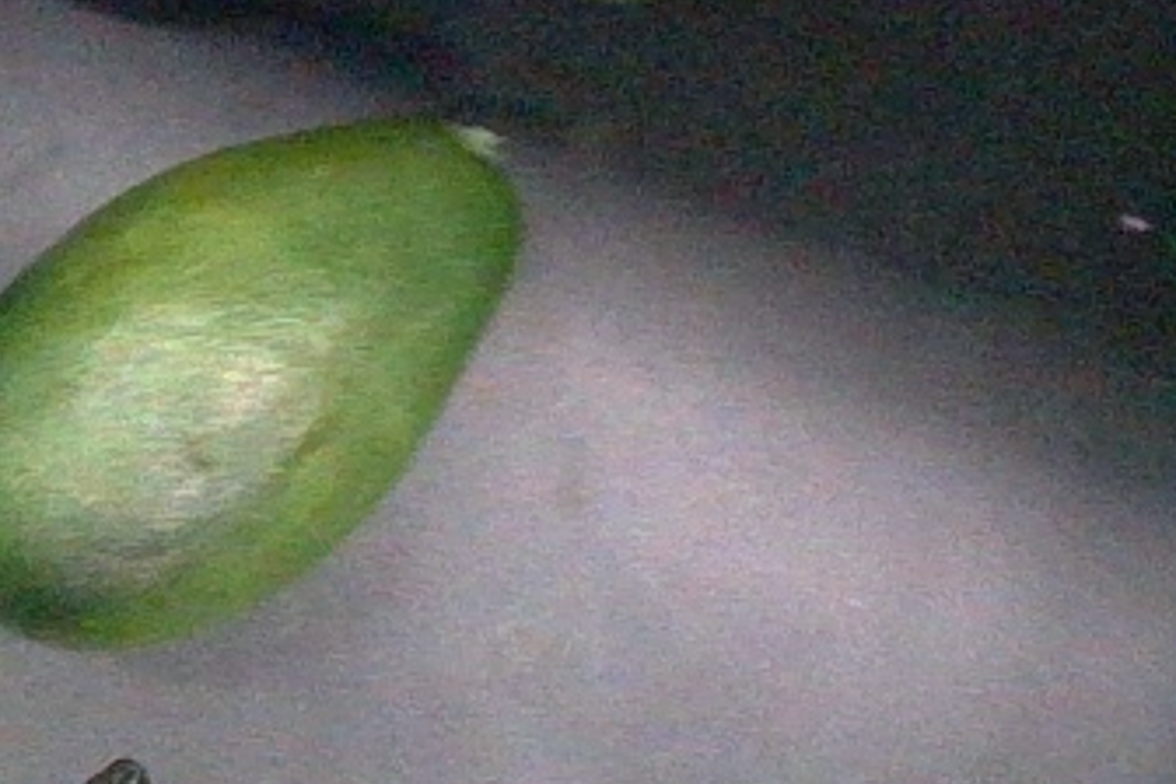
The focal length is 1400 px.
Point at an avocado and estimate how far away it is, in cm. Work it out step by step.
Position in the image: (211, 390)
Opposite edges: (84, 222), (371, 509)
Apparent size = √((371 - 84)² + (509 - 222)²) = 406 px
True size ≈ 5.0 cm
Depth = focal length · true size / apparent size = 1400 · 5.0 / 406 = 17.2 cm
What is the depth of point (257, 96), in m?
0.207
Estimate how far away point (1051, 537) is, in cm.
23.2
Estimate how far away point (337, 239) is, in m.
0.171
